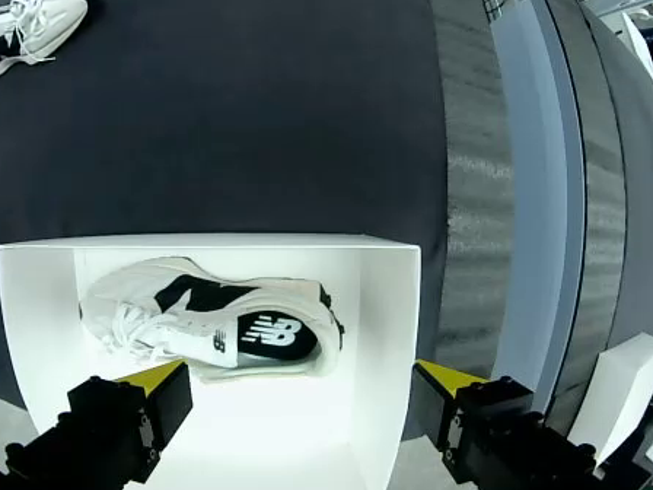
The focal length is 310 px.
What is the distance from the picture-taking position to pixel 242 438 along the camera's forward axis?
1.151 ft

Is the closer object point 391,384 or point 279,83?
point 391,384

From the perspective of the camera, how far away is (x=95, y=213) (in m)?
0.299

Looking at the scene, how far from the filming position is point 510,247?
0.411m

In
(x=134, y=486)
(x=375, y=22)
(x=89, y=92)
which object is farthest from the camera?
(x=375, y=22)

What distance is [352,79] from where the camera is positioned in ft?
1.129

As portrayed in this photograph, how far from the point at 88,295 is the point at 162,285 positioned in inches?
3.86

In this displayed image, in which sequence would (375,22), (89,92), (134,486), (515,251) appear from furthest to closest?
(515,251) > (375,22) > (89,92) > (134,486)

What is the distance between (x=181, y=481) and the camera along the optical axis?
0.272 metres

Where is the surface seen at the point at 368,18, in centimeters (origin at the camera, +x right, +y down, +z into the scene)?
(6.4, -31.4, 34.1)

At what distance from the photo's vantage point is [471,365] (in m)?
0.417

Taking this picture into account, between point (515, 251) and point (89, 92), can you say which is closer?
point (89, 92)

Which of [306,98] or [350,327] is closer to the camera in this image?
[306,98]

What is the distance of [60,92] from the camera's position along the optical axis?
10.59 inches

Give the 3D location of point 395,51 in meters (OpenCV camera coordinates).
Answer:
(0.098, -0.261, 0.352)

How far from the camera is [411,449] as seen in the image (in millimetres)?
389

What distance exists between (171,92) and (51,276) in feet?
0.860

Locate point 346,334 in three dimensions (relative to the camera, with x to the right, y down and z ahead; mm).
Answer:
(25, 110, 368)

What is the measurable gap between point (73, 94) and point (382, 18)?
17.46 inches

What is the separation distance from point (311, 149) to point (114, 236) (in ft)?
0.842

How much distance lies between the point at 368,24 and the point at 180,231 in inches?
14.45

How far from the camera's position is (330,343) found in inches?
10.58

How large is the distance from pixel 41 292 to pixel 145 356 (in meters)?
0.147
